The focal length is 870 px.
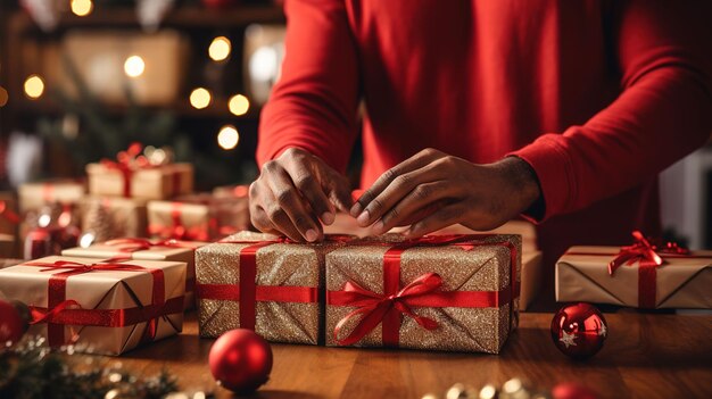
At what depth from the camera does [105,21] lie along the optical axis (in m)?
3.20

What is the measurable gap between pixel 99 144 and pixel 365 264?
217cm

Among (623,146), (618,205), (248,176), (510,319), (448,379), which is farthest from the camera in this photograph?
(248,176)

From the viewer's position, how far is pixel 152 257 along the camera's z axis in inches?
45.9

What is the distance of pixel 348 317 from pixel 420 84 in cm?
66

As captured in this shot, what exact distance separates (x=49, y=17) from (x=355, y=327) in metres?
2.36

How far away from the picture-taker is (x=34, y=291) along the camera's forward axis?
0.99 m

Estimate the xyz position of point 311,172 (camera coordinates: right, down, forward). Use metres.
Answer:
(-0.06, -0.04, 1.12)

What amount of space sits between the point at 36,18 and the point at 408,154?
6.60 feet

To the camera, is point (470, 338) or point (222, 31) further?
point (222, 31)

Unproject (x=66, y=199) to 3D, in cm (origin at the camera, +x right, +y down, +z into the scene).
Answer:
(-70, 0, 210)

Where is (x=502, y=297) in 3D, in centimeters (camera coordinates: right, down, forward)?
(16, 11, 98)

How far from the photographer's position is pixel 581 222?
1507mm

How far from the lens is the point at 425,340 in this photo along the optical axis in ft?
3.21

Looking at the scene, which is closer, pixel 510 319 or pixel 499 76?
pixel 510 319

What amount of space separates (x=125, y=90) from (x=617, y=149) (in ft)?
6.98

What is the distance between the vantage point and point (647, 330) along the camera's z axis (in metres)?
1.07

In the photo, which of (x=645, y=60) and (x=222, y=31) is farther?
(x=222, y=31)

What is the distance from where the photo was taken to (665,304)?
1.06 m

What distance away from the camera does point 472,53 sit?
5.02 ft

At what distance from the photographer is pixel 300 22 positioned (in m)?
1.59

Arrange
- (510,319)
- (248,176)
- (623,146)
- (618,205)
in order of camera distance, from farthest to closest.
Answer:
(248,176) > (618,205) > (623,146) > (510,319)

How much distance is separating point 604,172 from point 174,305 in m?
0.64
